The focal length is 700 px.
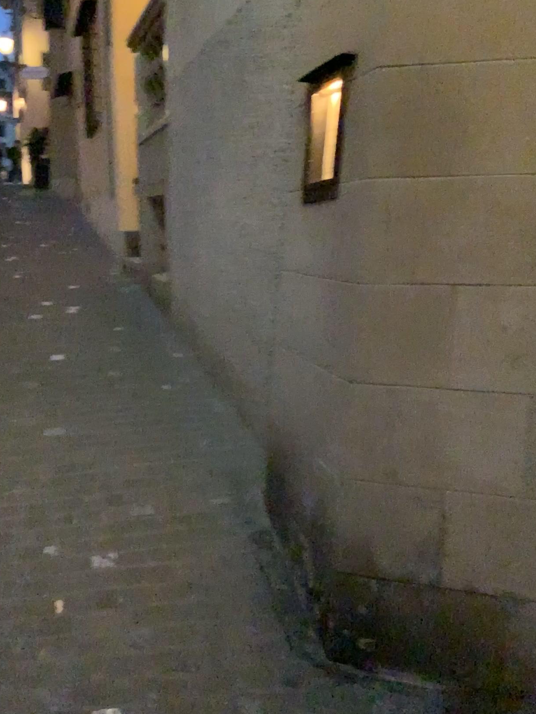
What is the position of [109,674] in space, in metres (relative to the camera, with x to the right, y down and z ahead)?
(-0.46, 0.93, 2.02)

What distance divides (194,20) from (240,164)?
1.44m

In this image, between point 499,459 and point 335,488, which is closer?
point 499,459

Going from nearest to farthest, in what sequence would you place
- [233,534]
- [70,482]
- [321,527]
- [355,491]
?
[355,491] < [321,527] < [233,534] < [70,482]

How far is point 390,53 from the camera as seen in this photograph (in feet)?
6.65

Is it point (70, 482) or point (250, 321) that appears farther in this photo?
point (250, 321)

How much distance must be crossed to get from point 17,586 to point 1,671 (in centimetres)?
42

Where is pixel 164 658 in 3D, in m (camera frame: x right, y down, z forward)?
(-0.31, 0.92, 2.12)

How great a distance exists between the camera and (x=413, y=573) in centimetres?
211

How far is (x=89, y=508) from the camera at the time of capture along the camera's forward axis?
9.57 ft

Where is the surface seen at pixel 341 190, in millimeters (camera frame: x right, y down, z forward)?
(222, -499, 2105)

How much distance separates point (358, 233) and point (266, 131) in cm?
126

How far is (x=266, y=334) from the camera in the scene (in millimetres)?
3170

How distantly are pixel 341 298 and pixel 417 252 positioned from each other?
0.26 meters

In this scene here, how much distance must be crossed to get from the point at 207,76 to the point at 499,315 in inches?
106

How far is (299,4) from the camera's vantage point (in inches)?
109

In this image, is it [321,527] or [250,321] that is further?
[250,321]

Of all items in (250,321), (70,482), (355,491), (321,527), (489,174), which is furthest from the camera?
(250,321)

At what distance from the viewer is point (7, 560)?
8.33 ft

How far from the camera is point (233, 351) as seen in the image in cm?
385

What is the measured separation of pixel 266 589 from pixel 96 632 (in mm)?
614

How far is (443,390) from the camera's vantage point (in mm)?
2039

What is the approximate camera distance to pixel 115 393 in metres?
4.17
